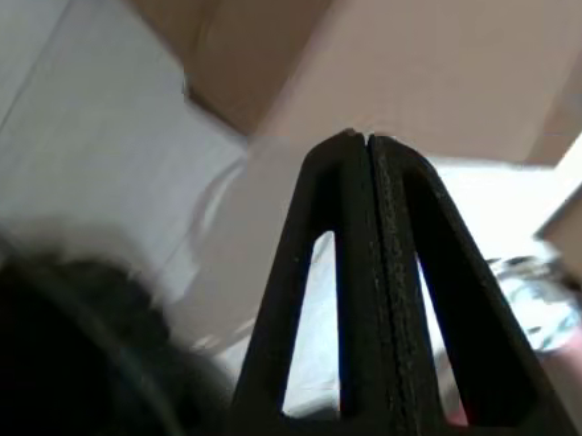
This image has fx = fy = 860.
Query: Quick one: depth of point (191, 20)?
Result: about 359 mm
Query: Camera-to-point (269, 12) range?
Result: about 335 mm
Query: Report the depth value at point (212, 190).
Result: about 632 mm
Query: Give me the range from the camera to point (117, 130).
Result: about 516 mm
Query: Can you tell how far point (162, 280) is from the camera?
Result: about 677 mm
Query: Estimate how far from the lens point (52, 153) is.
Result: about 493 mm
